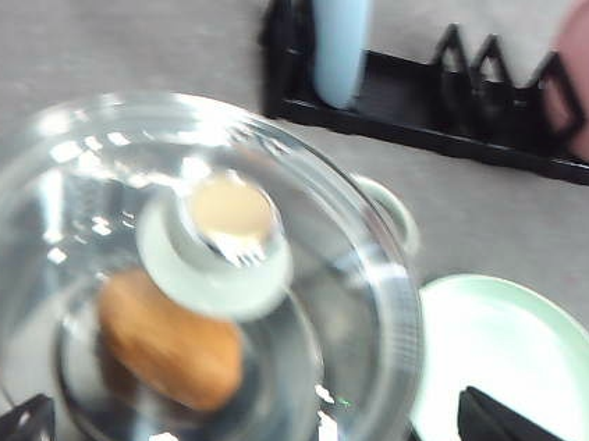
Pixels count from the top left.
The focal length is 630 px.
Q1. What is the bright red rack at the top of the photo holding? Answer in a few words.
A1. The rack is black, holding something light blue.

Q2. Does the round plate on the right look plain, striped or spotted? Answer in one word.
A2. Plain

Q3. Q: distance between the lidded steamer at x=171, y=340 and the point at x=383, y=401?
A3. 0.115 meters

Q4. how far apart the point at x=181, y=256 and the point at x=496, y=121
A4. 0.490 meters

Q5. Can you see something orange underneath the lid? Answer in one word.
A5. Yes

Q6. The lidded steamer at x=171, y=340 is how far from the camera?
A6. 0.331 meters

